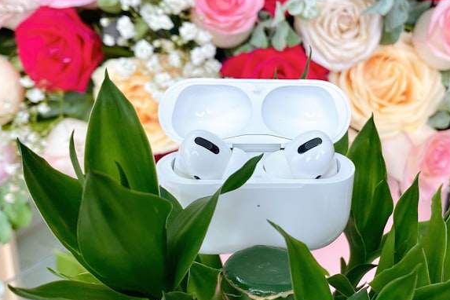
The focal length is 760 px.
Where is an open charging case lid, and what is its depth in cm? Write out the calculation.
Location: (254, 110)
Edges: (160, 110), (349, 111)
Span in pixels = √((349 - 160)² + (111 - 110)²) = 189 px
Real span ≈ 6.3 cm
Depth = focal length × real span / span in pixels = 760 × 6.3 / 189 = 25.3 cm
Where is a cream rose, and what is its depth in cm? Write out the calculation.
Location: (391, 89)
Edges: (330, 80), (443, 86)
Span in pixels = √((443 - 330)² + (86 - 80)²) = 113 px
Real span ≈ 6.4 cm
Depth = focal length × real span / span in pixels = 760 × 6.4 / 113 = 43.0 cm
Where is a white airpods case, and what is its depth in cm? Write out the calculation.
Location: (254, 137)
Edges: (185, 80), (336, 237)
Span in pixels = √((336 - 185)² + (237 - 80)²) = 218 px
Real span ≈ 7.0 cm
Depth = focal length × real span / span in pixels = 760 × 7.0 / 218 = 24.4 cm
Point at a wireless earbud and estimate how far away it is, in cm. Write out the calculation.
Location: (304, 158)
Edges: (264, 167), (334, 151)
Span in pixels = √((334 - 264)² + (167 - 151)²) = 72 px
Real span ≈ 2.2 cm
Depth = focal length × real span / span in pixels = 760 × 2.2 / 72 = 23.2 cm
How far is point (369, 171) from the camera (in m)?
0.279
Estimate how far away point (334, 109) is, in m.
0.257
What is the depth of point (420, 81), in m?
0.433
